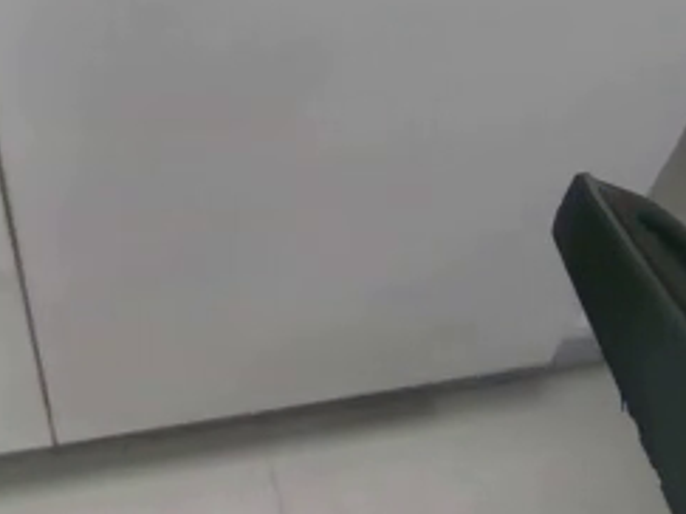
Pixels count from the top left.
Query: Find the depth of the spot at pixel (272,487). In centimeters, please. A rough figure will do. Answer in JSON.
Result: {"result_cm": 78}
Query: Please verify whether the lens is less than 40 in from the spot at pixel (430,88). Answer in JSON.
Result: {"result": true}
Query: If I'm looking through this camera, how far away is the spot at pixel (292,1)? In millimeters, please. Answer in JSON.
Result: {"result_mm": 414}
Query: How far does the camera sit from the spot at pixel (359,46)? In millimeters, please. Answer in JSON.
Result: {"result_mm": 450}
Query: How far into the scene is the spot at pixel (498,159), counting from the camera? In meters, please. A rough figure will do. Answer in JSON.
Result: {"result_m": 0.56}
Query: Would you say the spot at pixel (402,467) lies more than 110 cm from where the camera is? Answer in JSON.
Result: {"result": false}
